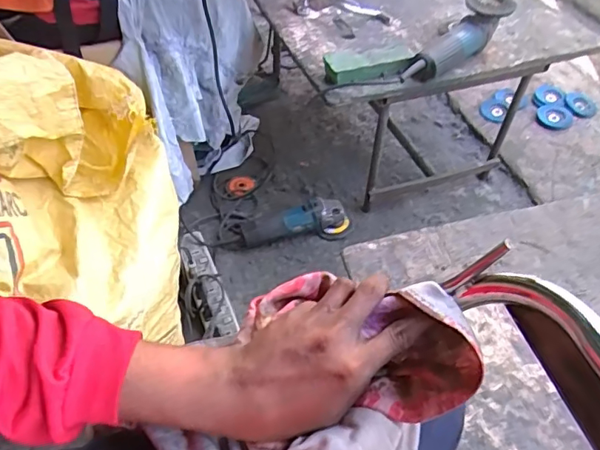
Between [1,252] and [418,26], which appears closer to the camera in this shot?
[1,252]

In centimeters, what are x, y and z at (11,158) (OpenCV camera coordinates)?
(-49.6, -11.5, 88.8)

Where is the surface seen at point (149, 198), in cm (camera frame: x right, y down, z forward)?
(-30.1, -5.3, 103.5)

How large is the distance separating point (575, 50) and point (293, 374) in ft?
3.56

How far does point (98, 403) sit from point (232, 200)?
0.99m

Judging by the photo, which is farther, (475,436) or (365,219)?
(365,219)

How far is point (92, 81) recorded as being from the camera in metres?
0.96

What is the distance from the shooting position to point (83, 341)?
328 millimetres

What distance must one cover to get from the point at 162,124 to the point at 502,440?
93.7 cm

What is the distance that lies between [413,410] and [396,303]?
7.1cm

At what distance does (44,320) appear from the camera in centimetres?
33.3

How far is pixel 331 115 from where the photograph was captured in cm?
157.4

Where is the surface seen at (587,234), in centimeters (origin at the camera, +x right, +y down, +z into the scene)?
(37.6, 1.3, 67.8)

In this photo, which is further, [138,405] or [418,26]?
[418,26]

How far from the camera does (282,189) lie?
1.36m

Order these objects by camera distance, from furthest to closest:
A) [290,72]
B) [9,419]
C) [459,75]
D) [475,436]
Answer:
[290,72]
[459,75]
[475,436]
[9,419]

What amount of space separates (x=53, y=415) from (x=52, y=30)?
932mm

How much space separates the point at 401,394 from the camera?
1.171ft

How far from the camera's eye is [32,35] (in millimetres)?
1025

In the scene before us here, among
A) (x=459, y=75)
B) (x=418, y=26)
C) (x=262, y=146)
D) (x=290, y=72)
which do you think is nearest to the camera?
(x=459, y=75)

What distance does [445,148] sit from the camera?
147.3cm

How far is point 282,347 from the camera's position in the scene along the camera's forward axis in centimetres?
33.2

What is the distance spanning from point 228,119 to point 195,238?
330mm
